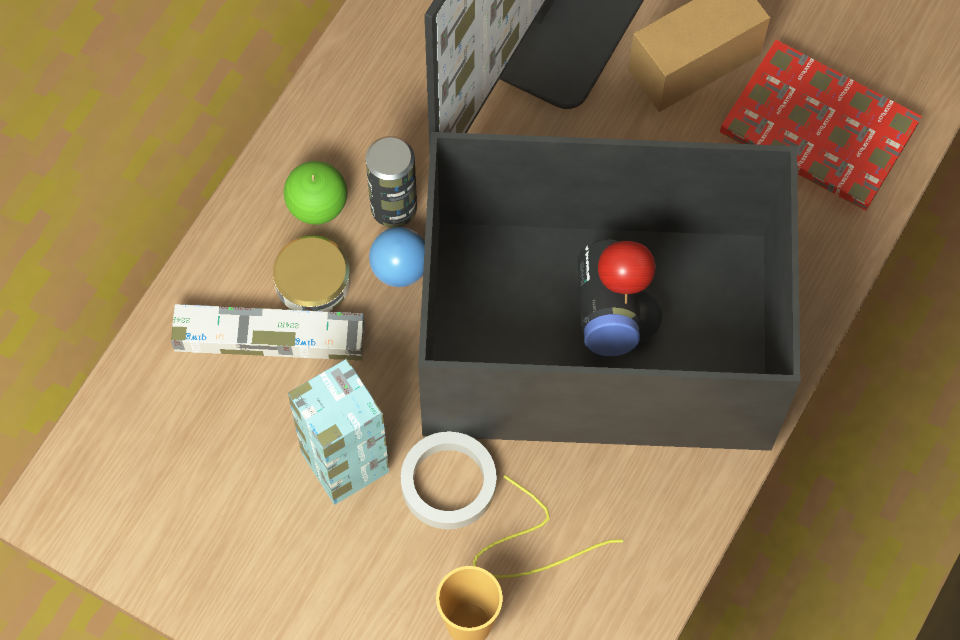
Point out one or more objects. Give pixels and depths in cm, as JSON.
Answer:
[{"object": "box", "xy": [695, 47], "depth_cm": 243.7}]

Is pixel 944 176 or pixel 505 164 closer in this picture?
pixel 505 164

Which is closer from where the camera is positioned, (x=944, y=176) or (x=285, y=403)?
(x=285, y=403)

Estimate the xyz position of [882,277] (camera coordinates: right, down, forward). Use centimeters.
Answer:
(61.8, -6.5, 333.0)

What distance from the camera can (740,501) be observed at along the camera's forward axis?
233.6 cm

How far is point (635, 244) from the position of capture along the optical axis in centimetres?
226.6

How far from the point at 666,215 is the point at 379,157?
328 mm

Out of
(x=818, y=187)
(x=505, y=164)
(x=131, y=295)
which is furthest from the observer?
(x=131, y=295)

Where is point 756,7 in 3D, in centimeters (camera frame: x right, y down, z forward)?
(31.3, -35.4, 245.6)

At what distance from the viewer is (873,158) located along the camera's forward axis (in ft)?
8.094

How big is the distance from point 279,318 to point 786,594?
109.5 centimetres

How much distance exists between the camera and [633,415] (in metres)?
2.267

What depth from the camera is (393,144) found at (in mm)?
2341

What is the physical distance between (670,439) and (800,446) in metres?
0.936

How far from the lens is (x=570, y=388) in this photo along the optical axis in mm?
2198

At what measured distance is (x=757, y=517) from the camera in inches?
125.54

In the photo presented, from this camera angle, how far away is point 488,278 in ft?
7.960

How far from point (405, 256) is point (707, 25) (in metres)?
0.436
